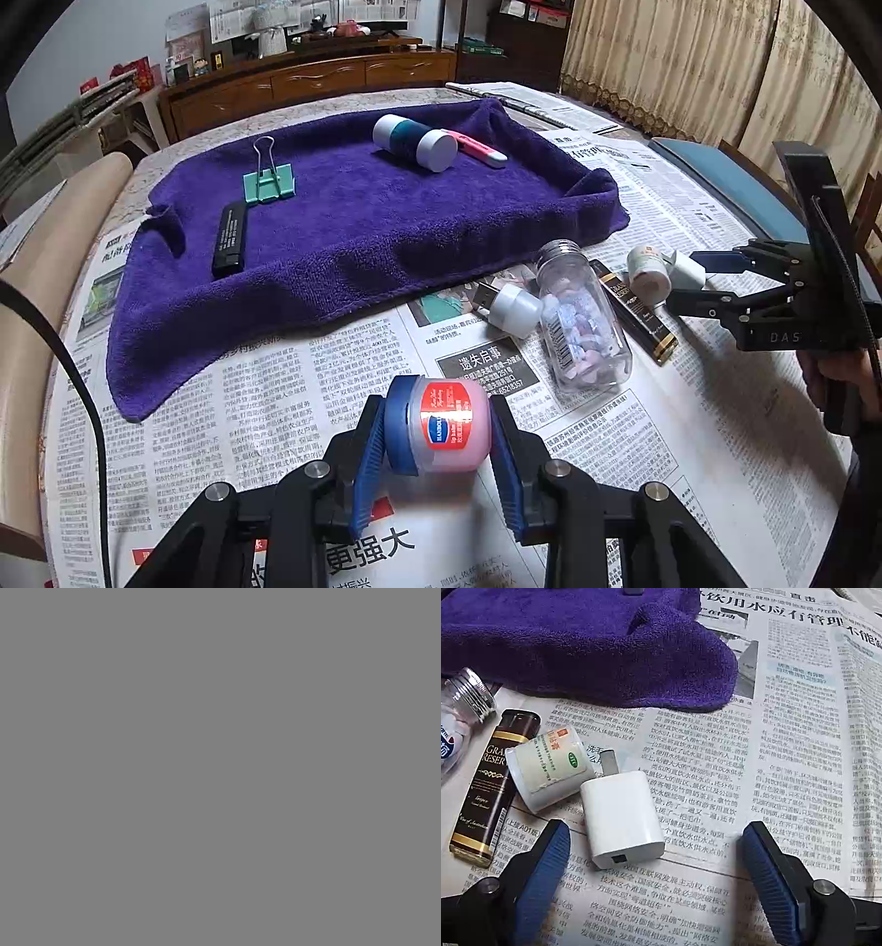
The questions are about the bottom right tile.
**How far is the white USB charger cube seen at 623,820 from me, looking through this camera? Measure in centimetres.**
10.2 centimetres

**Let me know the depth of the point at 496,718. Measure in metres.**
0.153 metres

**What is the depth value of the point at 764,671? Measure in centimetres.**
17.7 centimetres

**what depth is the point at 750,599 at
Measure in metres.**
0.224 metres

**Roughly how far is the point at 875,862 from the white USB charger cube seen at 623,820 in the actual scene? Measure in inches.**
4.7 inches

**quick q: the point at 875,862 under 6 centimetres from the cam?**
no

